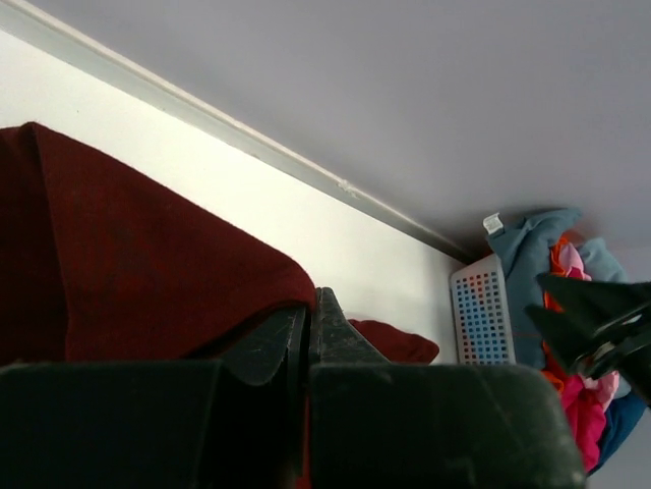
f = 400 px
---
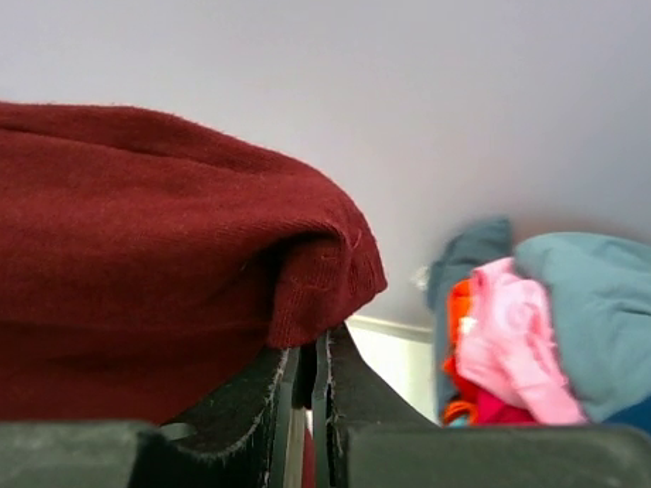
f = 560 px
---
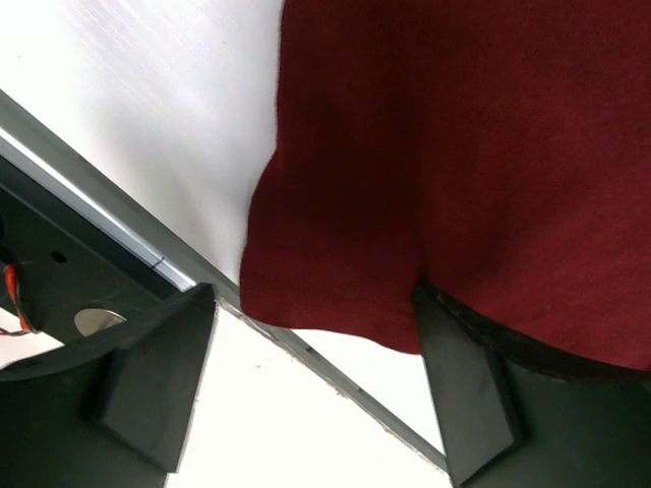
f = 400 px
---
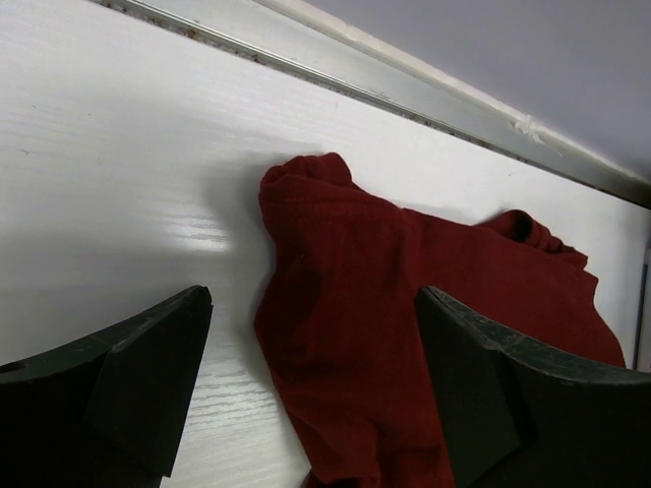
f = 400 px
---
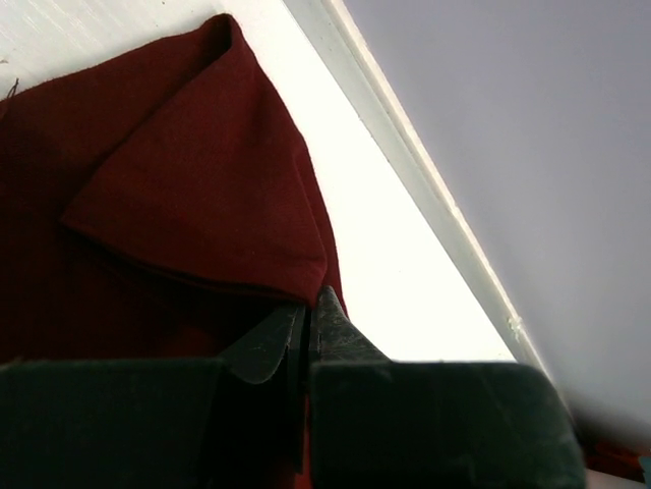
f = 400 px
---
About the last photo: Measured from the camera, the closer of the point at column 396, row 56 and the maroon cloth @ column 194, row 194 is the maroon cloth @ column 194, row 194.
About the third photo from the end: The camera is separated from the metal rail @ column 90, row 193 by 14.6 centimeters.
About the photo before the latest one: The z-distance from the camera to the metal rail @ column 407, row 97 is 23.0 centimeters.
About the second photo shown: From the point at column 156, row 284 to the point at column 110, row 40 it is 63.2 centimeters.
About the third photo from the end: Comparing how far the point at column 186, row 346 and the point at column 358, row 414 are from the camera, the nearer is the point at column 186, row 346.
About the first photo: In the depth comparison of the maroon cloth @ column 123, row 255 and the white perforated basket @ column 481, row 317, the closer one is the maroon cloth.
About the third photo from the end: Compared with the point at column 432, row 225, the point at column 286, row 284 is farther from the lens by 2.0 centimeters.
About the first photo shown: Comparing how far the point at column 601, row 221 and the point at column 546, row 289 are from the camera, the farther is the point at column 601, row 221.
